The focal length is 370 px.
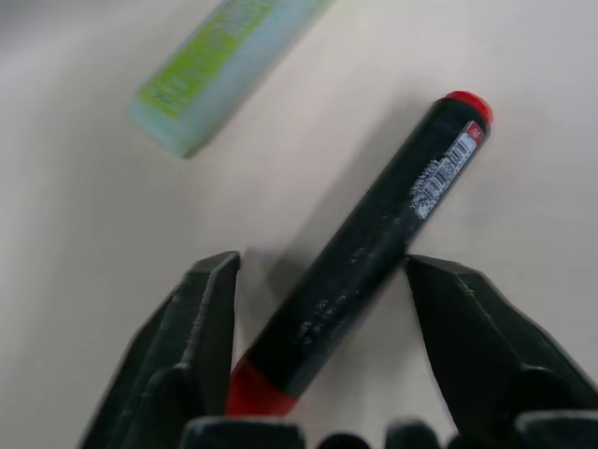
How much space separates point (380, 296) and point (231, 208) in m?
0.057

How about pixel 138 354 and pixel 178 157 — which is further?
pixel 178 157

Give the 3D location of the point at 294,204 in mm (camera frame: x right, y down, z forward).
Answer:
(0, -7, 125)

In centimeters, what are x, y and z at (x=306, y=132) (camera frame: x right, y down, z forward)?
(0.5, -3.3, 13.2)

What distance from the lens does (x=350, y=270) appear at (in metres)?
0.095

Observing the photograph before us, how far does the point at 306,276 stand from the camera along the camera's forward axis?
0.099m

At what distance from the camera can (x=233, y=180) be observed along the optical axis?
5.10 inches

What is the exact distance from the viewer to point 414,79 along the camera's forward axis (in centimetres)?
13.3

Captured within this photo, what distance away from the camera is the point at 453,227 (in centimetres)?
11.5

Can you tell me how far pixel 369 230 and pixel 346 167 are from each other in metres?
0.033

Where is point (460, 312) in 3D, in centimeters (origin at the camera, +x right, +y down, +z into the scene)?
(3.3, 1.8, 7.4)

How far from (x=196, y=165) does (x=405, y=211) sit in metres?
0.073

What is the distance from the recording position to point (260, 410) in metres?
0.089

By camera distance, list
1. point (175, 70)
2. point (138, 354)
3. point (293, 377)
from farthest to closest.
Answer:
point (175, 70) → point (293, 377) → point (138, 354)

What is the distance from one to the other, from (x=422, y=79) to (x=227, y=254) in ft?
0.305

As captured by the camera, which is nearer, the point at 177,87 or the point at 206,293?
the point at 206,293

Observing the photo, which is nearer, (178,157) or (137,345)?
(137,345)

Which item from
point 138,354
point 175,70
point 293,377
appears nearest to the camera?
point 138,354

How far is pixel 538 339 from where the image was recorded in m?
0.064

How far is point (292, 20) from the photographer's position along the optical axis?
135 mm

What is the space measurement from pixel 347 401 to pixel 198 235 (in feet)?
0.228

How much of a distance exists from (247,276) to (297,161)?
43mm

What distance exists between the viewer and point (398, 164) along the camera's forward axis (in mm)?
111
